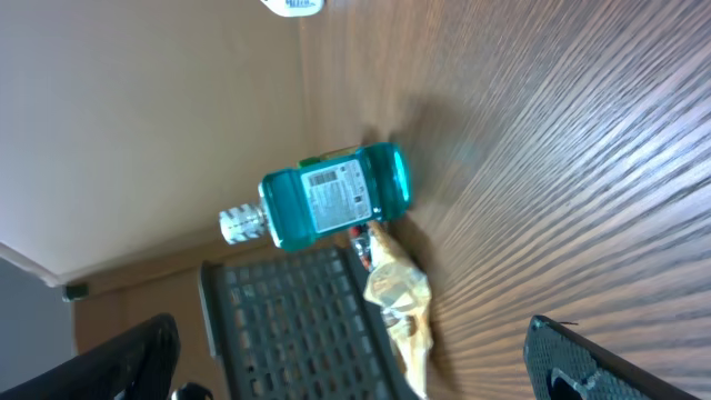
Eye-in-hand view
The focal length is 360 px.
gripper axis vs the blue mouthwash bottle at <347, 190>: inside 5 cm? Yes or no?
No
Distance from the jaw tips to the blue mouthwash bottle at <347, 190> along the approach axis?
23.6 cm
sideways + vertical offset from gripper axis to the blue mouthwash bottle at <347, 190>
0.6 cm to the left / 6.0 cm down
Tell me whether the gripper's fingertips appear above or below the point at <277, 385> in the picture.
Above
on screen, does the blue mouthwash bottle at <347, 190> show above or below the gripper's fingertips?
Above
